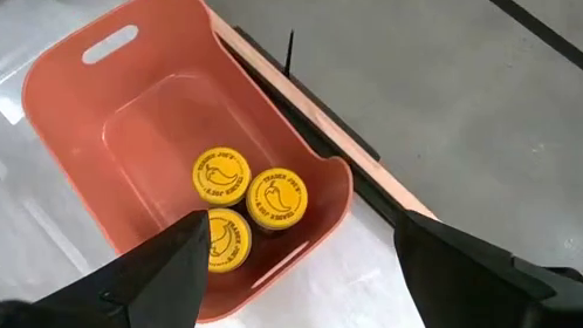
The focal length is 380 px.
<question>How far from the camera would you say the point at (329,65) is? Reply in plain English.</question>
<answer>Estimated at 151.5 centimetres.</answer>
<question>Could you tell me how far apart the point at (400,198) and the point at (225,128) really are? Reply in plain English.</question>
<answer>The distance is about 21.4 centimetres.</answer>
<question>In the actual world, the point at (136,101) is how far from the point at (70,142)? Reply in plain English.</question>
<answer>Somewhere around 9.6 centimetres.</answer>
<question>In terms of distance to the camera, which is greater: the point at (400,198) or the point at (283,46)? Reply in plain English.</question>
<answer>It would be the point at (283,46).</answer>
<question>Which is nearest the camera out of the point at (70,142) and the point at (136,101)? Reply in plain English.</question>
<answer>the point at (70,142)</answer>
